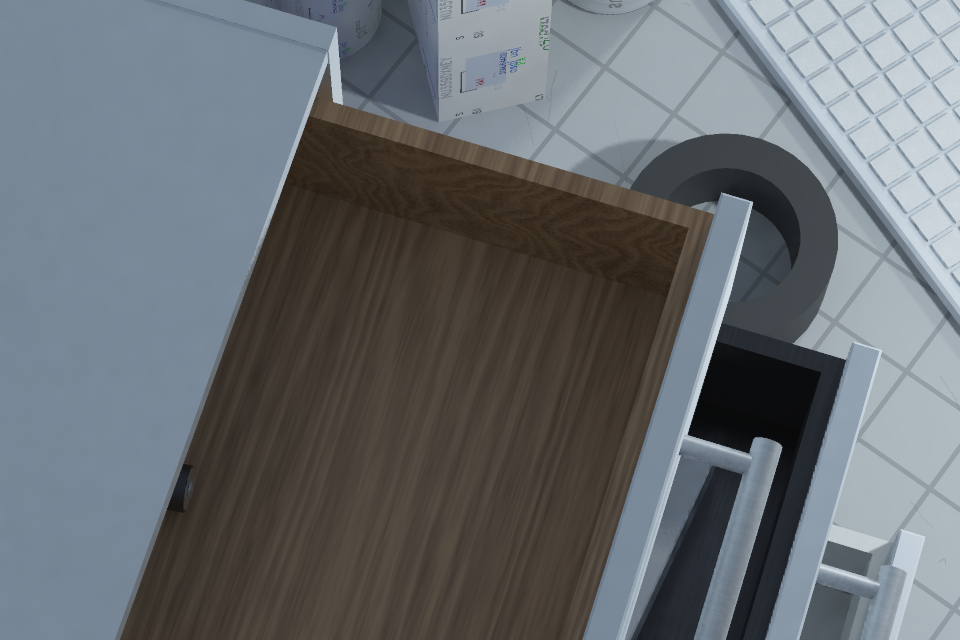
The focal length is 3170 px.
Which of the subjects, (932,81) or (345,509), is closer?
(345,509)

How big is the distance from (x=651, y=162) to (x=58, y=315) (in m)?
0.63

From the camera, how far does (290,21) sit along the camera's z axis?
1150mm

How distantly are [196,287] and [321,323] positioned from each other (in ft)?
0.38

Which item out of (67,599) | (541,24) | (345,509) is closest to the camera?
(67,599)

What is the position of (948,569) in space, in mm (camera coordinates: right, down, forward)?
(246, 131, 1663)

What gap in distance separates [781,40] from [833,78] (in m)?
0.04

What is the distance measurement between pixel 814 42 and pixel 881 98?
0.162 ft

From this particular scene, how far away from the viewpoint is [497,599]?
1190mm

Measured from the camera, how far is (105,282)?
3.663ft

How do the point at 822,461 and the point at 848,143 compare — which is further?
the point at 848,143

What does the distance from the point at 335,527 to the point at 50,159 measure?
0.593 ft

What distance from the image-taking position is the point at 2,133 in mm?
1135

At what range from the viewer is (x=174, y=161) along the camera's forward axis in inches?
44.56

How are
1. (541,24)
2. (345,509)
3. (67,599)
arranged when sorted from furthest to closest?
(541,24), (345,509), (67,599)

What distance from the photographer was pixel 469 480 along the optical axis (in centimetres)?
120.5

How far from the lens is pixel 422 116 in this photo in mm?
1745

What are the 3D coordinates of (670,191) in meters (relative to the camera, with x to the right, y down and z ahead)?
(0.101, -0.068, 1.680)

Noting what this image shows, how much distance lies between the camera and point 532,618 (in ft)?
3.90

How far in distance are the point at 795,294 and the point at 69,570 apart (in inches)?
26.10

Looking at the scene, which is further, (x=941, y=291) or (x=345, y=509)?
(x=941, y=291)

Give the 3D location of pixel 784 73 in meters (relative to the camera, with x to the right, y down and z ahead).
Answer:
(0.167, -0.135, 1.741)

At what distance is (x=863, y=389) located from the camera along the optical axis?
1.23 metres
